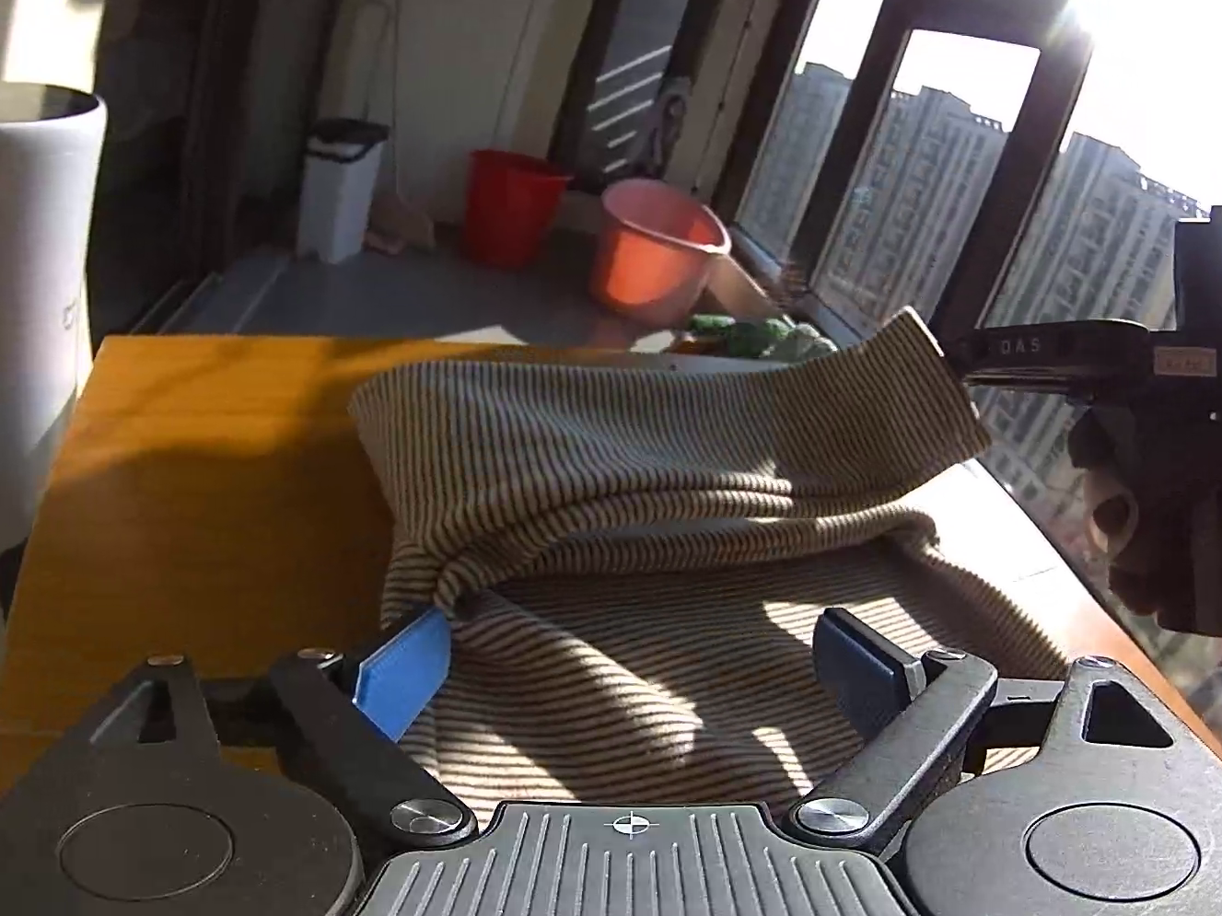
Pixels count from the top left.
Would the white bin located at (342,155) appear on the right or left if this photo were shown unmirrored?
left
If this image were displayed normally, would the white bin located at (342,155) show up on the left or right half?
left
